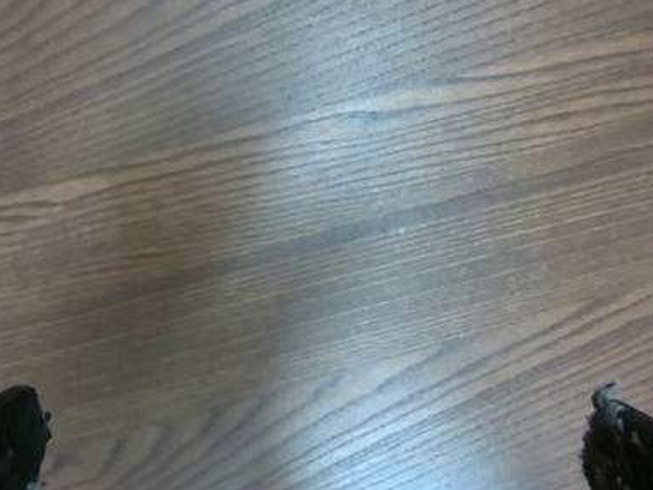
> What distance separates the point at (131, 441) from the camera, in millimetres? Return JSON.
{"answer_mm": 353}
> What distance separates the point at (360, 112) from the camera, in millimetres? Return JSON.
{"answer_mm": 337}
> What distance separates the point at (590, 124) from the camera, in millimetres? Return JSON.
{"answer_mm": 352}
> What distance separates the point at (496, 367) from the camera, in millimetres? Return JSON.
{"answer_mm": 371}
> What distance separates the point at (520, 81) from the camera, in millimetres? Return JSON.
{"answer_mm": 343}
> What distance separates the point at (283, 415) from the camera, in millimetres? Return JSON.
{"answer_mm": 361}
> Find out if the point at (119, 369) is farther than 180mm from the camera
Return JSON.
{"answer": true}
> How far apart are the point at (283, 415) and the point at (360, 112) in real space, point to point, in millimetres? Return JSON.
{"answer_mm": 197}
